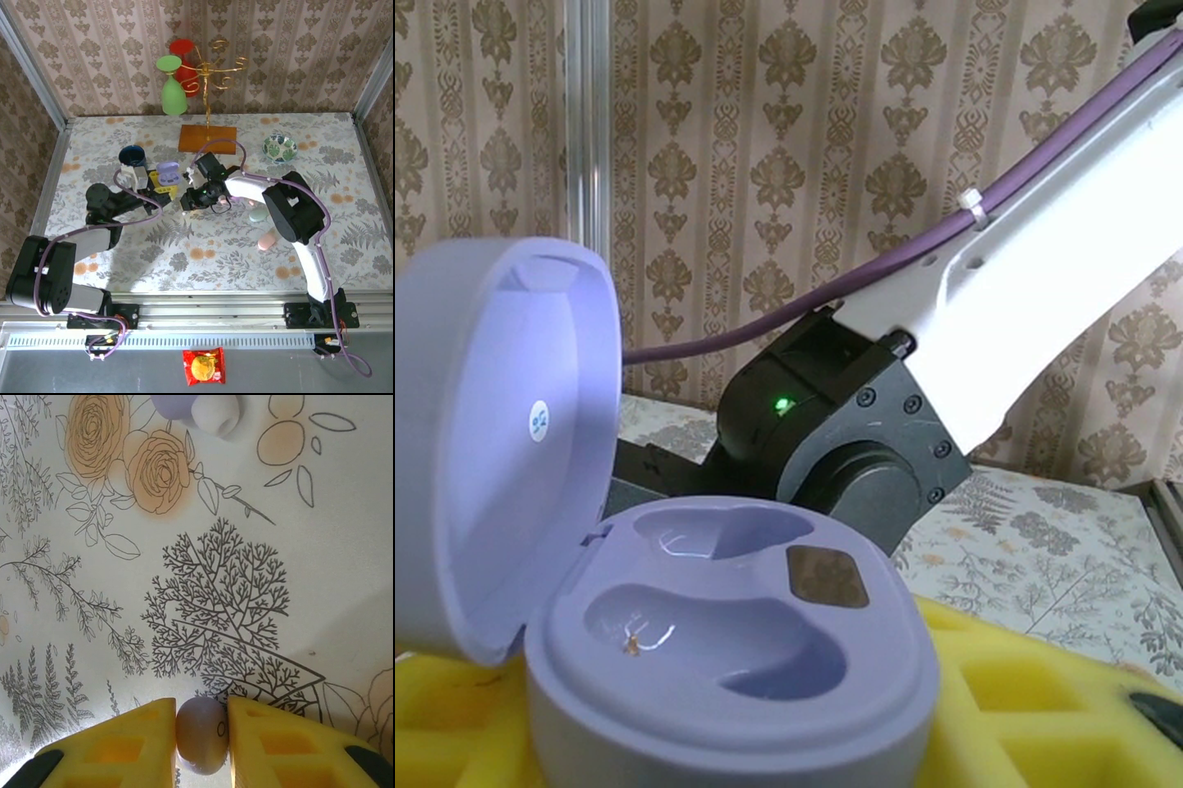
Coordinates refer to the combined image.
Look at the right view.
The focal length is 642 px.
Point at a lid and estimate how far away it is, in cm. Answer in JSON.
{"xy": [471, 444], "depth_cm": 6.6}
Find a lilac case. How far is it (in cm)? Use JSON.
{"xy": [733, 657], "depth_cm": 6.5}
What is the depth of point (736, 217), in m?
0.805
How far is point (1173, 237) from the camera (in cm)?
22.4
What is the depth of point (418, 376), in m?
0.051
